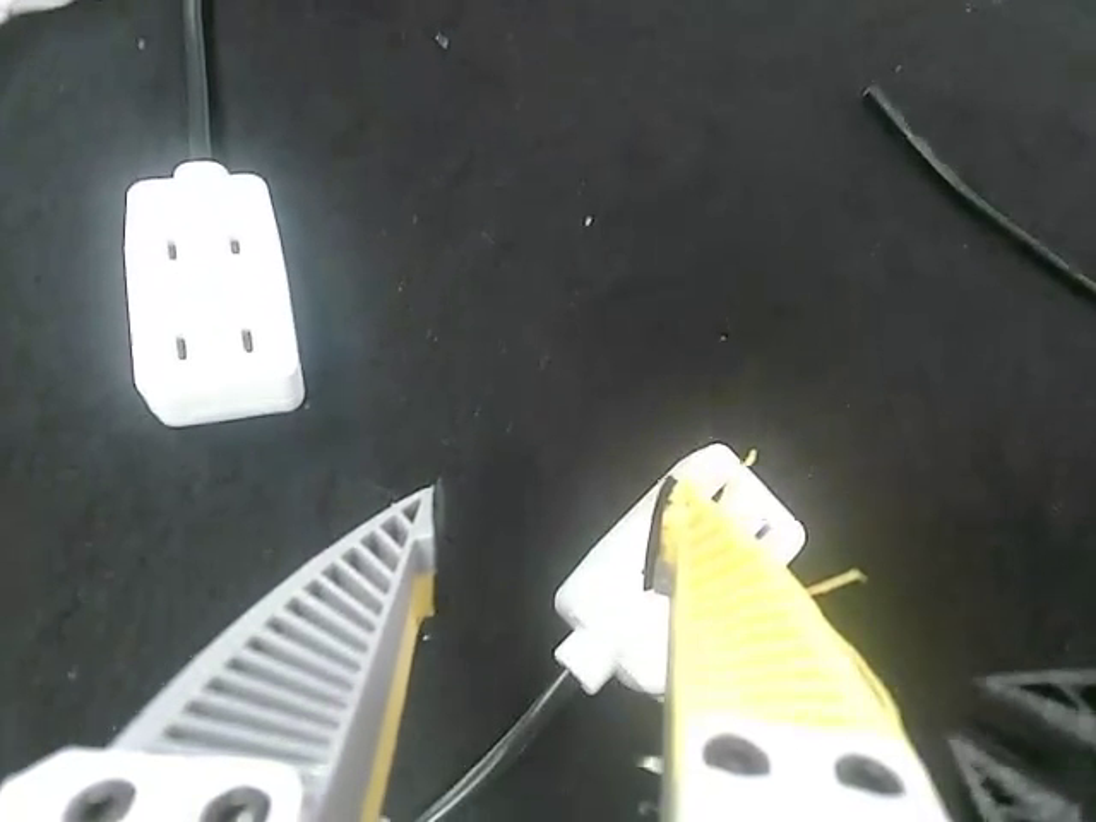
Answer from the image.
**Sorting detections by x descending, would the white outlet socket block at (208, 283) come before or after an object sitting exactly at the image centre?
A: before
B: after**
B: after

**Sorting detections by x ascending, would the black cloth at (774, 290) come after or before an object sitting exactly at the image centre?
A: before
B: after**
B: after

